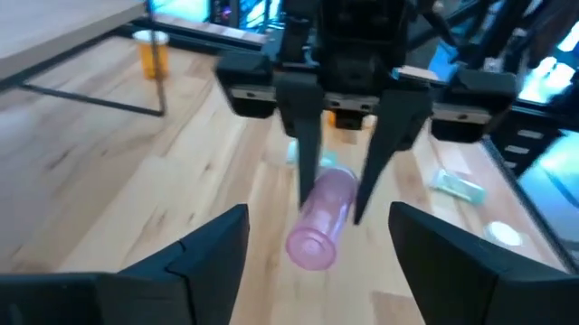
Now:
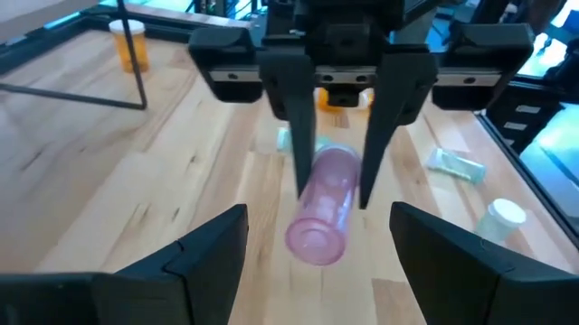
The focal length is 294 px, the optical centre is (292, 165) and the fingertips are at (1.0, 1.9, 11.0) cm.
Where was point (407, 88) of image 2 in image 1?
[404, 121]
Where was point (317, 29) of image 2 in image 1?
[330, 61]
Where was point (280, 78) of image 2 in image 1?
[292, 101]
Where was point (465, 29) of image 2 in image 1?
[460, 73]
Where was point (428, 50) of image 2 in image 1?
[426, 86]
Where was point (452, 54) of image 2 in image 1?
[449, 92]
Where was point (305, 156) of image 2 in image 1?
[308, 173]
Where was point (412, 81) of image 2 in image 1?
[408, 115]
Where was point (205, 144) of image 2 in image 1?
[220, 153]
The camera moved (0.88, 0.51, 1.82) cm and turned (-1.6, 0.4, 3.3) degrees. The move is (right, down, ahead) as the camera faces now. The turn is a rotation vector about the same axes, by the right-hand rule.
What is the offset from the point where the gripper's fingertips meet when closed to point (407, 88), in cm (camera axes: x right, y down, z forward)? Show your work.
In image 1: (404, 121)
Lens distortion: small
Without the rotation = (404, 121) rotated by (1.6, -0.4, -3.3) degrees = (399, 106)
Parallax in y = 106 − 88 = 18 px
Pixels from centre = 106 − 165 = -59 px
Depth = (focal length × move down − pixels from centre × move ahead) ÷ parallax = (294 × 0.51 − (-59) × 1.82) ÷ 18 = (149.94 − (-107.38)) ÷ 18 = 257.32 ÷ 18 = 14.3 cm
Right of the camera = (x − centre x) × depth ÷ focal length = (407 − 292) × 14.3 ÷ 294 = 5.6 cm
Down from the camera = (y − centre y) × depth ÷ focal length = (88 − 165) × 14.3 ÷ 294 = -3.7 cm
From the fingertips = (right, down, depth) − fingertips = (5.6, -3.7, 14.3) − (1.0, 1.9, 11.0) = (4.6, -5.6, 3.3) cm
Between the fingers? no
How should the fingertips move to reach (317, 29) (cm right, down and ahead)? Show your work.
In image 1: (330, 61)
Lens distortion: small
Without the rotation = (330, 61) rotated by (1.6, -0.4, -3.3) degrees = (322, 50)
Parallax in y = 50 − 29 = 21 px
Pixels from centre = 50 − 165 = -115 px
Depth = (focal length × move down − pixels from centre × move ahead) ÷ parallax = (294 × 0.51 − (-115) × 1.82) ÷ 21 = (149.94 − (-209.3)) ÷ 21 = 359.24 ÷ 21 = 17.1 cm
Right of the camera = (x − centre x) × depth ÷ focal length = (317 − 292) × 17.1 ÷ 294 = 1.5 cm
Down from the camera = (y − centre y) × depth ÷ focal length = (29 − 165) × 17.1 ÷ 294 = -7.9 cm
From the fingertips = (right, down, depth) − fingertips = (1.5, -7.9, 17.1) − (1.0, 1.9, 11.0) = (0.5, -9.8, 6.1) cm
Between the fingers? no
